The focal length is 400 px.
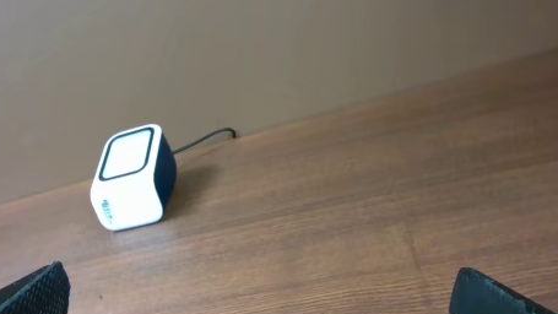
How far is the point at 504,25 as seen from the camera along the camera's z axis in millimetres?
567

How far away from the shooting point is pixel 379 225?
37.6 centimetres

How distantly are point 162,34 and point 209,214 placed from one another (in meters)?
0.277

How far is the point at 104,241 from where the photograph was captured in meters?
0.497

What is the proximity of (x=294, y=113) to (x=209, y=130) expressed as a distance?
0.143m

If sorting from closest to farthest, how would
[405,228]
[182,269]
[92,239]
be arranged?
1. [405,228]
2. [182,269]
3. [92,239]

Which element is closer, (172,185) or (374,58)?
(172,185)

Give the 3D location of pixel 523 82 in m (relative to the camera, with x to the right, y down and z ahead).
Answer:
(0.320, -0.098, 0.530)

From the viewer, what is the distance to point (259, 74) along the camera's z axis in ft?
1.968

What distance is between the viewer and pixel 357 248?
359 millimetres

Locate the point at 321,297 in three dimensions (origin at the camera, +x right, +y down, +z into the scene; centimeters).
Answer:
(3.4, 11.2, 32.4)

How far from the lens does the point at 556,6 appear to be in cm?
55.4

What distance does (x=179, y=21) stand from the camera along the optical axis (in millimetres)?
558

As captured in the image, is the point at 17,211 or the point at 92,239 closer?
the point at 92,239

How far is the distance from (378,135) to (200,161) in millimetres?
269

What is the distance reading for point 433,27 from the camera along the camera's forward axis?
568mm

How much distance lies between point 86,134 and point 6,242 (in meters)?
0.199

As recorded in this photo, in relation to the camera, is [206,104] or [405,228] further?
[206,104]

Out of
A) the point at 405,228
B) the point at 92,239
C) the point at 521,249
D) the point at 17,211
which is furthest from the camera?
the point at 17,211

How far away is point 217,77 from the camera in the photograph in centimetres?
60.2

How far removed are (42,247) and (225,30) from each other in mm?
395

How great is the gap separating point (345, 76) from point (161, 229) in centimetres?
34.3

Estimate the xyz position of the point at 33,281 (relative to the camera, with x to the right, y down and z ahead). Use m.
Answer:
(-0.051, 0.026, 0.080)
